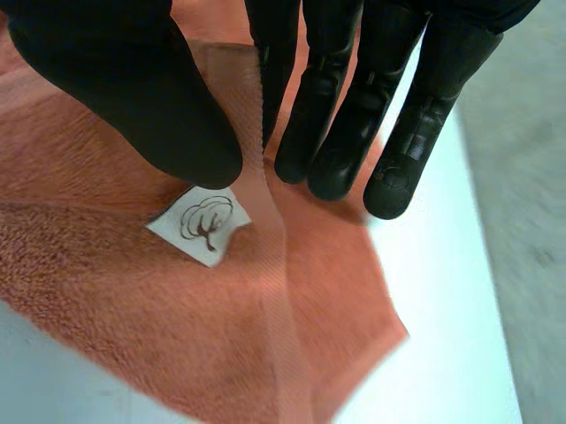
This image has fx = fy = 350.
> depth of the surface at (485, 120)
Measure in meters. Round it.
0.58 m
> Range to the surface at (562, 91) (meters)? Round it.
0.51 m
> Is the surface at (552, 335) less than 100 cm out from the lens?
yes
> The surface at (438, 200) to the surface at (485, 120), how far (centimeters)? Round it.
23 cm
